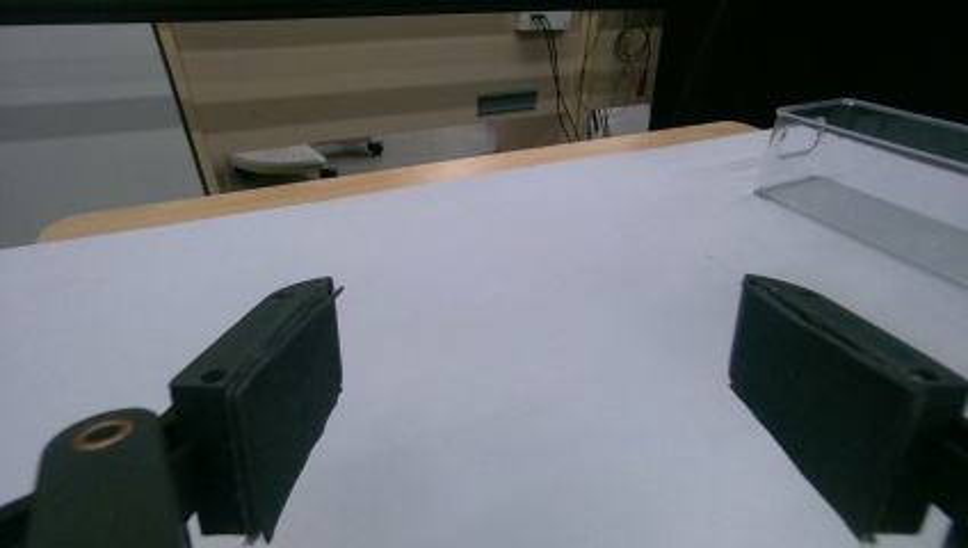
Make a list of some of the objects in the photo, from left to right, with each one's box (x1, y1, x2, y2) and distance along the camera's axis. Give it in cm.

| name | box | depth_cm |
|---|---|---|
| black cable | [532, 16, 580, 142] | 171.4 |
| black cable | [610, 11, 653, 116] | 168.6 |
| clear plastic container | [756, 98, 968, 288] | 34.1 |

